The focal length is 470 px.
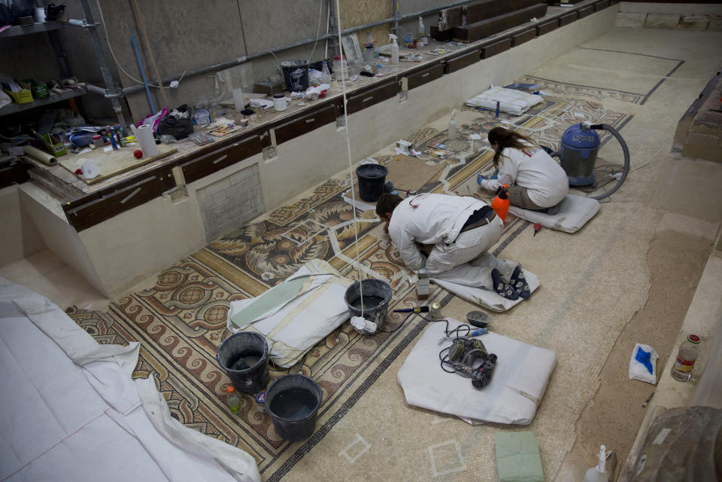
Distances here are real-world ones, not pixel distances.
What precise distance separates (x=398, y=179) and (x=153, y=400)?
3317mm

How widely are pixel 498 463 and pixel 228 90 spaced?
4.27m

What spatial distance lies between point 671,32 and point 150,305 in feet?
40.2

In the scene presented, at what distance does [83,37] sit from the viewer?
3.99 metres

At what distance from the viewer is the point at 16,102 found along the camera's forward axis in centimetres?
370

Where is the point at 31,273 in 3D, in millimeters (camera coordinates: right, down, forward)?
(-2749, 273, 3924)

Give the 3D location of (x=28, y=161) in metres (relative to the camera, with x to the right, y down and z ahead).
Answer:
(-2.69, -0.64, 3.80)

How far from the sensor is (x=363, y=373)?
3023mm

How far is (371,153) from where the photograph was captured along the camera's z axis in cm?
573

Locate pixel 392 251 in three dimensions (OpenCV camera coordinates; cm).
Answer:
(28, 9, 409)

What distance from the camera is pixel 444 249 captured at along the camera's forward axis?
11.6ft

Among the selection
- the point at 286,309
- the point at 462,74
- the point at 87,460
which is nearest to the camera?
the point at 87,460

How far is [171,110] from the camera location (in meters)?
4.41

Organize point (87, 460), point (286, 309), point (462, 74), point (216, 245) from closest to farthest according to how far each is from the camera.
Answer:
point (87, 460) → point (286, 309) → point (216, 245) → point (462, 74)

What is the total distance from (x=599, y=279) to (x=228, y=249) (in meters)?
3.08

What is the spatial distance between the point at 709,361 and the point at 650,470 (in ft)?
4.28

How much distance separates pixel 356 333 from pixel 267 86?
301 cm

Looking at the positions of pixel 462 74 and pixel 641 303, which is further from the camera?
pixel 462 74

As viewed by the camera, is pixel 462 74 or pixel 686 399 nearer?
pixel 686 399

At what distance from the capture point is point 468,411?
2693mm

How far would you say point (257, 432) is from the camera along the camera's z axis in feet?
8.90

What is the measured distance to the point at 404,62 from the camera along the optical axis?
20.3ft

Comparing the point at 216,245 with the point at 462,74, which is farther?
the point at 462,74
